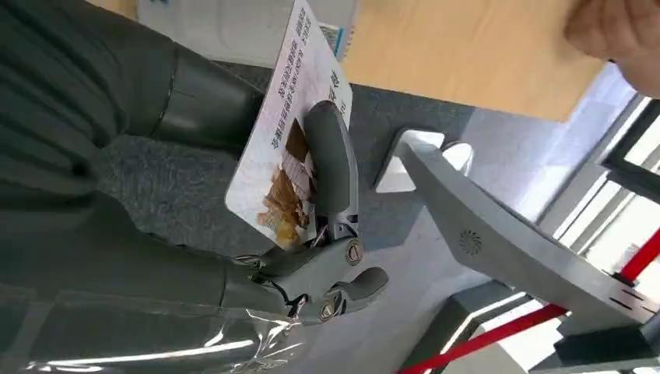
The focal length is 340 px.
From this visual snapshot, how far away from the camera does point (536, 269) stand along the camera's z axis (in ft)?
3.165

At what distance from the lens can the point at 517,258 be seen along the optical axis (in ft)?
3.308
